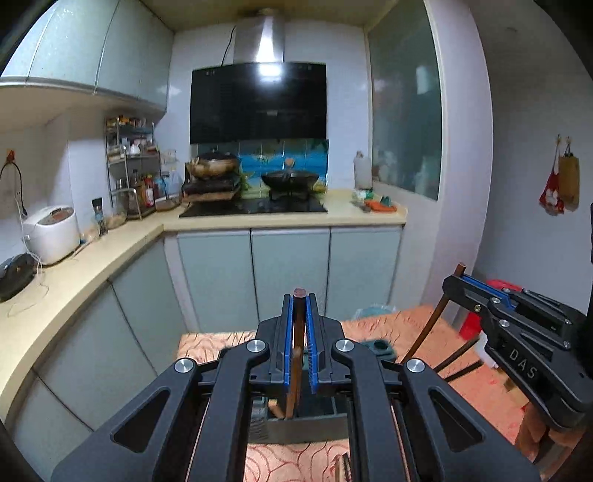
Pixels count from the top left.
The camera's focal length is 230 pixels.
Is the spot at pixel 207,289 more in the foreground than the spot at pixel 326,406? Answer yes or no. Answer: No.
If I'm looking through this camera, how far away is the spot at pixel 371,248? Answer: 1097 millimeters.
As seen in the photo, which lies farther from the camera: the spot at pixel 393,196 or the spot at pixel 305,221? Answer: The spot at pixel 393,196.
